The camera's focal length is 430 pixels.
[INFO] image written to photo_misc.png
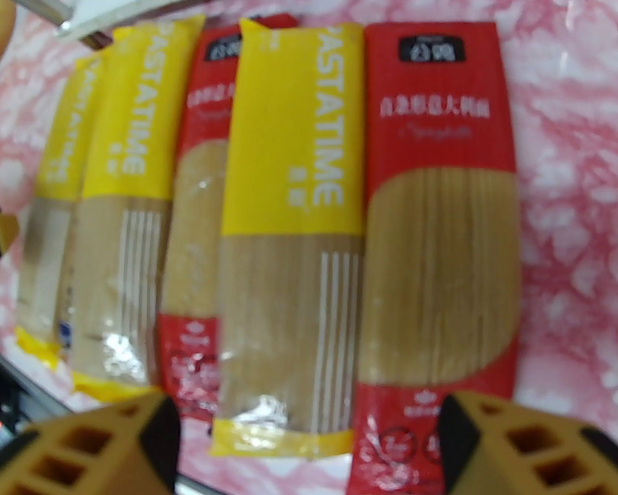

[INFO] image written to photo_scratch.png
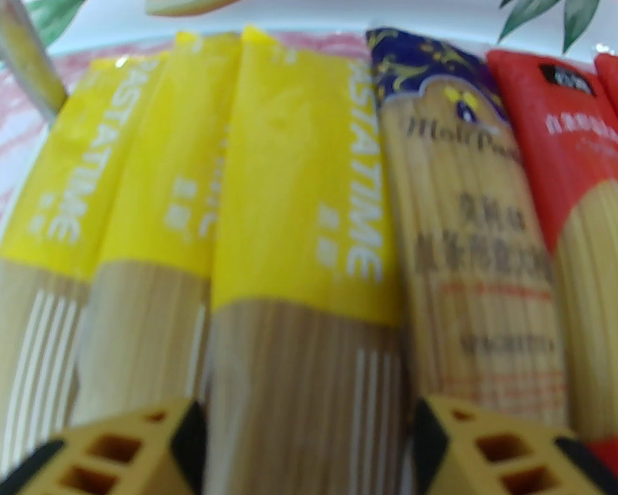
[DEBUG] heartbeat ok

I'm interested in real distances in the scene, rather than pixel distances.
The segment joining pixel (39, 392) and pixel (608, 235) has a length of 0.245 m.
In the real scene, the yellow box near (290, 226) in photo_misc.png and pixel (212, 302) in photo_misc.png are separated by 0.065 m, point to point.
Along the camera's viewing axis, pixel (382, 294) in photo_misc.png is 0.208 m out.
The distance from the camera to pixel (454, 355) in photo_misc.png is 0.193 m.
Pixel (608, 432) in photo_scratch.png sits 0.111 m from the camera.
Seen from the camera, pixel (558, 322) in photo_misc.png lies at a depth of 0.197 m.
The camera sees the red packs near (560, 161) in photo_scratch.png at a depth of 0.164 m.
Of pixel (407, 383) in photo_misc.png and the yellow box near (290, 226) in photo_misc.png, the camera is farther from the yellow box near (290, 226) in photo_misc.png.
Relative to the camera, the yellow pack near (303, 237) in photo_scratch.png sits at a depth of 0.147 m.
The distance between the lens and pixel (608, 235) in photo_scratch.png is 0.142 m.
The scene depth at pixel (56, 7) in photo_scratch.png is 0.365 m.
